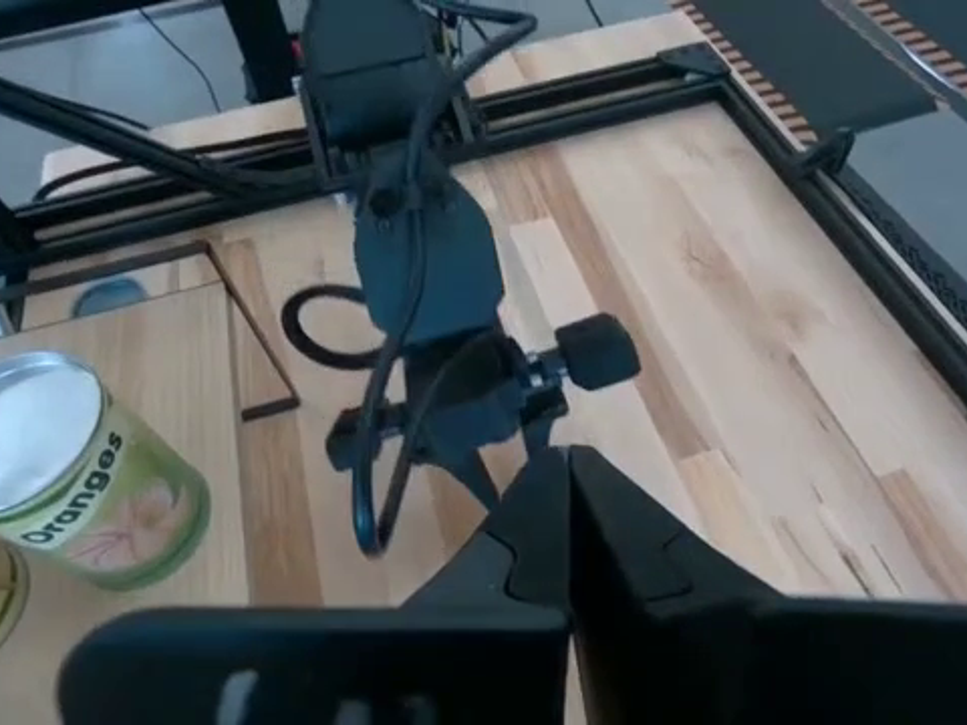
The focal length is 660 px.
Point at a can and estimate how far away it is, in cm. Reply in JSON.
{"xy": [39, 462], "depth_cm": 23.7}
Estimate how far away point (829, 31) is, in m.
2.36
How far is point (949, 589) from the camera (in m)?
0.42
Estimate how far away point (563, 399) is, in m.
0.38
